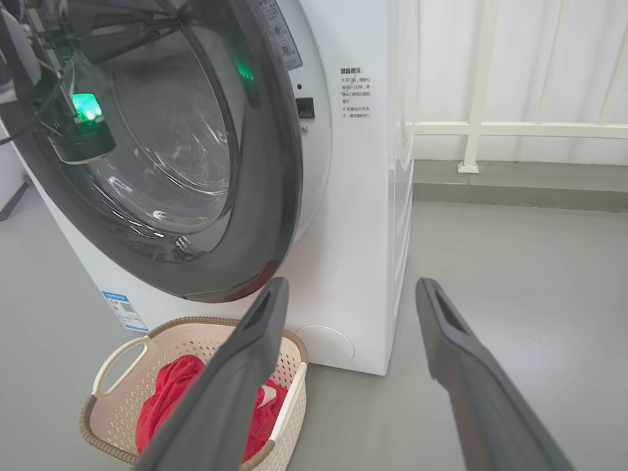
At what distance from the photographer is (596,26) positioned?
0.94 metres

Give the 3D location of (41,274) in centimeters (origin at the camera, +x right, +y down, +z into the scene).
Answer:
(-88.9, 12.9, 108.9)

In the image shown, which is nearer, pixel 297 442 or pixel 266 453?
pixel 266 453

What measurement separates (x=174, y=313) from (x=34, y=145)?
0.35 m

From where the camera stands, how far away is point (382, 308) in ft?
1.53

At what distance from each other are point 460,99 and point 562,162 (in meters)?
0.48

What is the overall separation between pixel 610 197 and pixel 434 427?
1.02m

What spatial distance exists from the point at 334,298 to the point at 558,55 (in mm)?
1146

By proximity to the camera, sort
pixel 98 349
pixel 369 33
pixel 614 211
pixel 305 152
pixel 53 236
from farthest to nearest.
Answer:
pixel 53 236
pixel 614 211
pixel 98 349
pixel 305 152
pixel 369 33

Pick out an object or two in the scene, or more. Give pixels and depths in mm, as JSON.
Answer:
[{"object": "white washing machine", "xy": [354, 261], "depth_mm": 438}]

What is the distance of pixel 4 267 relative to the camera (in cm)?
116.7

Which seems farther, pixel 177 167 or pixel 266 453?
pixel 177 167

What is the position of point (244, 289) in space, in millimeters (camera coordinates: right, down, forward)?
(-93, 74, 436)

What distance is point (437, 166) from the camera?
50.68 inches

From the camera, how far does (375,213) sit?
0.39 metres

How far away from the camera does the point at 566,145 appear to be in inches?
44.82

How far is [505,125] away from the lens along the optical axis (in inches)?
43.63

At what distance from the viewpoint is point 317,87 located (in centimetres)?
35.4
